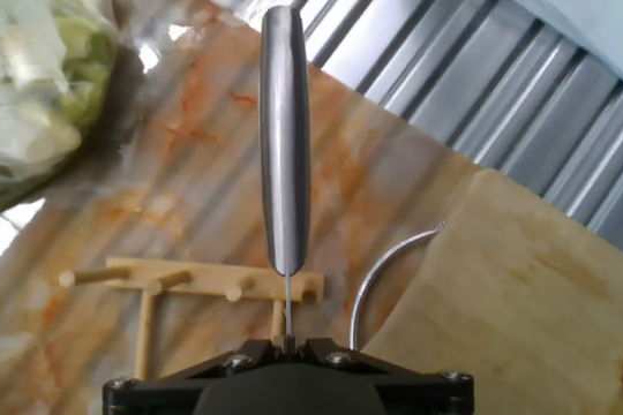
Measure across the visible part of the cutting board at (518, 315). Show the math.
True span ≈ 16.0 cm
Opposite edges: (424, 257), (620, 378)
Apparent span = √((620 − 424)² + (378 − 257)²) = 230 px
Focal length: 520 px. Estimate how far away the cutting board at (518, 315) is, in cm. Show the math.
Distance = focal length × true span / apparent span = 520 × 16.0 / 230 = 36.2 cm
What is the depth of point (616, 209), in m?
0.394
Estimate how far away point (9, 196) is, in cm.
37.7
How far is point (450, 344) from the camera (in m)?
0.366
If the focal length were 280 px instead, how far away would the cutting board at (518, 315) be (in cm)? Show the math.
Distance = focal length × true span / apparent span = 280 × 16.0 / 230 = 19.5 cm
